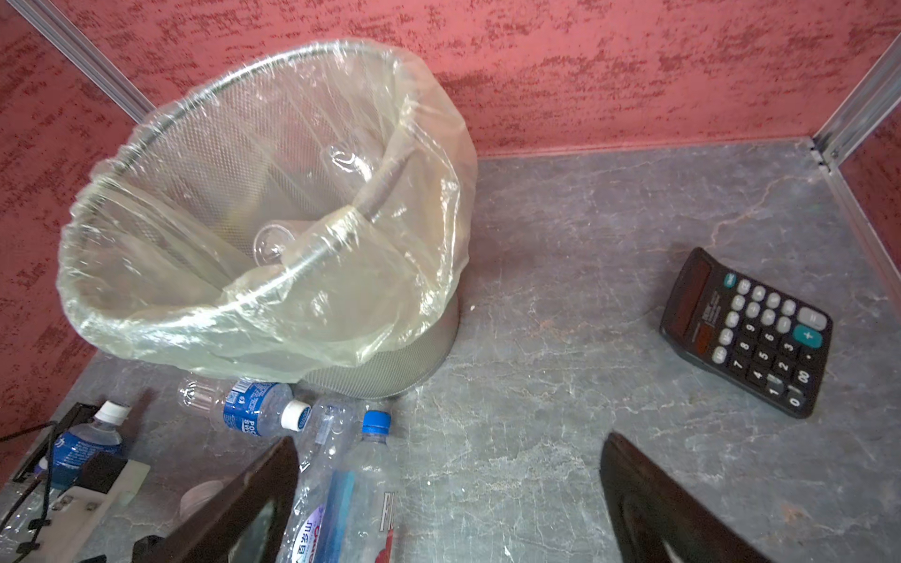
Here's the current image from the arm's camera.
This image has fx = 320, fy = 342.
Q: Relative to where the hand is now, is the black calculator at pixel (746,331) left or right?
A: right
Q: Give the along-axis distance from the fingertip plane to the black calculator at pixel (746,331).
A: ~21.1 centimetres
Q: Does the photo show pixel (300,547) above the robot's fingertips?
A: no
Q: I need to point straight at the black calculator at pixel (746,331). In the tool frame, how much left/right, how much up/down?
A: right: 31.3 centimetres and down: 10.8 centimetres
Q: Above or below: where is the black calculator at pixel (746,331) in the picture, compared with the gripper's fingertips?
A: above
